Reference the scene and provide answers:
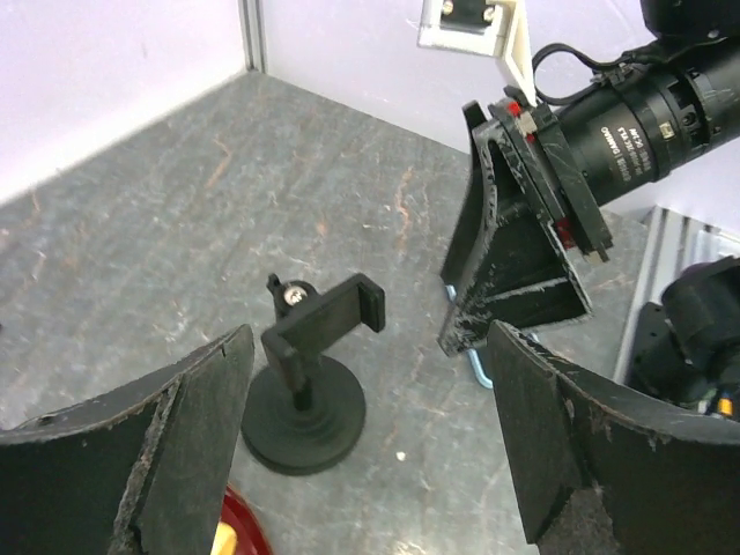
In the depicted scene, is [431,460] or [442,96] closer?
[431,460]

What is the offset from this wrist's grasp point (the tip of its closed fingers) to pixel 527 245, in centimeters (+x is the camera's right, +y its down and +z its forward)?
(7.2, -3.4, 6.1)

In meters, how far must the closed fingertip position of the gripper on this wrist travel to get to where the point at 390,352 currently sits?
0.32

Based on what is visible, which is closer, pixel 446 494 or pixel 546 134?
pixel 546 134

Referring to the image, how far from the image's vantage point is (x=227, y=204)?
1.901 ft

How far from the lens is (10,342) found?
1.402 feet

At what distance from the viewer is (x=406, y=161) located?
2.214 ft

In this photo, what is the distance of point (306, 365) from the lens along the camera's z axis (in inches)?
10.34

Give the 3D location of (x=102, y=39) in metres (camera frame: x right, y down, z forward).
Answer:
(-0.366, -0.319, 0.596)

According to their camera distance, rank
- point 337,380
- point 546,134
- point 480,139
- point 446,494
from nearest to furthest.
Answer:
point 480,139, point 546,134, point 446,494, point 337,380

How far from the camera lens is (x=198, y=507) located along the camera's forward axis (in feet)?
0.33

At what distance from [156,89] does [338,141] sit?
29.8 cm

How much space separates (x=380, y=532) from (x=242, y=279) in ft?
0.96

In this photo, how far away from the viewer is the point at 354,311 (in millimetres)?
275

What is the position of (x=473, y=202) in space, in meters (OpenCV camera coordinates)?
(0.064, -0.050, 0.299)

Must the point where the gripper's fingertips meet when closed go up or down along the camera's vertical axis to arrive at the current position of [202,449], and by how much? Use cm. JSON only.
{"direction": "down", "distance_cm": 2.1}

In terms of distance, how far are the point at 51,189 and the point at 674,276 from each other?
798 millimetres

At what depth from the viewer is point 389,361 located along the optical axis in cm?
45.5

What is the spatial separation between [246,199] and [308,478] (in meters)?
0.36

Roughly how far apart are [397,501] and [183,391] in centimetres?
32.5

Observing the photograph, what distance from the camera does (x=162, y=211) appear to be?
22.06 inches

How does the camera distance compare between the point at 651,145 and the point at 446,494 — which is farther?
the point at 446,494

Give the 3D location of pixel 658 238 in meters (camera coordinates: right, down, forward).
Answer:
(0.385, -0.055, 0.614)

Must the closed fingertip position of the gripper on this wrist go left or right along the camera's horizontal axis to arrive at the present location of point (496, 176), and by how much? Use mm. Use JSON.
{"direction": "right", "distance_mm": 53}

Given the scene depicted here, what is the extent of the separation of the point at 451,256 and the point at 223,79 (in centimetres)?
67.0

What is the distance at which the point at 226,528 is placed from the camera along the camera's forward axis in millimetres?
268

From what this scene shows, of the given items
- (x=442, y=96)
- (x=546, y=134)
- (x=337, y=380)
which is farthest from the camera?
(x=442, y=96)
